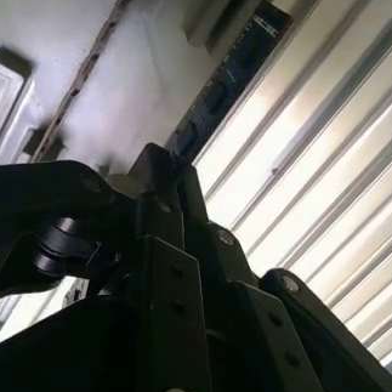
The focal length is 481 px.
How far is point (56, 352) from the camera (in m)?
0.073
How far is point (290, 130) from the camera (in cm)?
22.8
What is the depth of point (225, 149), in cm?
23.3
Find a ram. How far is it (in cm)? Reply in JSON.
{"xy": [239, 66], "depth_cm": 13.8}
